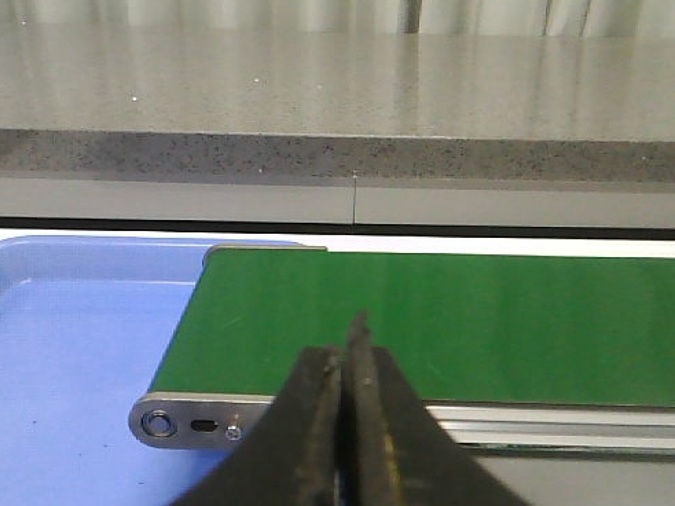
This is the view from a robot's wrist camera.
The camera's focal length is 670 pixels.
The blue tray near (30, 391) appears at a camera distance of 41.3 cm.
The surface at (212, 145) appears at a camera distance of 58.7 cm.
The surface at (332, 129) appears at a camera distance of 59.6 cm.
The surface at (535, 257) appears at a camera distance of 43.6 cm.
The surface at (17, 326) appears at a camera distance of 47.6 cm.
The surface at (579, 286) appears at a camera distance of 40.0 cm.
